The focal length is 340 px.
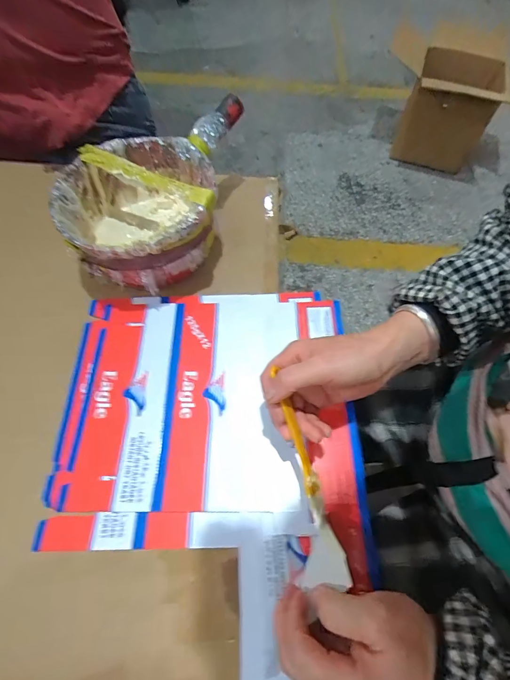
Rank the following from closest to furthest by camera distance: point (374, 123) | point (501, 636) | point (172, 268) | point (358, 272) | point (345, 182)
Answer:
point (501, 636)
point (172, 268)
point (358, 272)
point (345, 182)
point (374, 123)

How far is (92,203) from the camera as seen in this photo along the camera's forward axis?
0.45 meters

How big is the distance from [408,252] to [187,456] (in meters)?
1.56

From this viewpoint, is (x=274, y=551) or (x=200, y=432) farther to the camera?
(x=200, y=432)

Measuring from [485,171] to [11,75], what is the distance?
7.298 feet

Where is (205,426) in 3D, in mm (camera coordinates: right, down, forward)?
(-52, 91, 356)

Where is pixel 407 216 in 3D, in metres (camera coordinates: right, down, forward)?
(0.752, -0.609, 1.668)

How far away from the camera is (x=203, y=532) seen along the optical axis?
310 millimetres

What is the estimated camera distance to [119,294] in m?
0.43

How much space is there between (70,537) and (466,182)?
91.94 inches

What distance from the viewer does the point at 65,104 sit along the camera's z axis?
0.60 meters

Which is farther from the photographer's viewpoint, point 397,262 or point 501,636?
point 397,262

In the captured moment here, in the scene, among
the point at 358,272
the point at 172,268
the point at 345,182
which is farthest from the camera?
the point at 345,182

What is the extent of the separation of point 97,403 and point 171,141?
13.78 inches

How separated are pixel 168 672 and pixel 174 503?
0.12m

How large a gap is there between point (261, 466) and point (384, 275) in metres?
1.32

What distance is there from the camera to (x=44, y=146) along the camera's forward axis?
0.63m

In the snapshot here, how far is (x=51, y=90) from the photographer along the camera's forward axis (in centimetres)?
57.8

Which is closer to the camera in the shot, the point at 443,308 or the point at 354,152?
the point at 443,308

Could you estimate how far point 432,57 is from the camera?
1.62 meters

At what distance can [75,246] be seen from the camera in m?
0.37

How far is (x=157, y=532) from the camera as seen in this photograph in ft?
1.01

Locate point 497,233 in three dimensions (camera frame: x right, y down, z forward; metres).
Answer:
(0.218, -0.096, 0.304)
